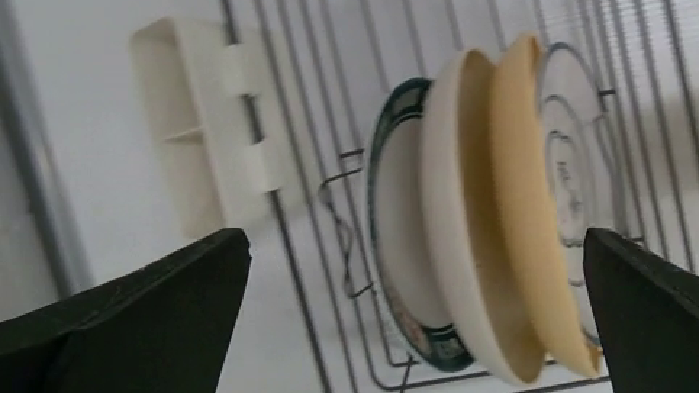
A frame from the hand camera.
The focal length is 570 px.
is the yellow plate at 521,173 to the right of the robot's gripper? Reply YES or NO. YES
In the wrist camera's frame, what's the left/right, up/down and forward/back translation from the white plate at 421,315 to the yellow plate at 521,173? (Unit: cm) Right 4.5 centimeters, up 7.5 centimeters, back 5.0 centimeters
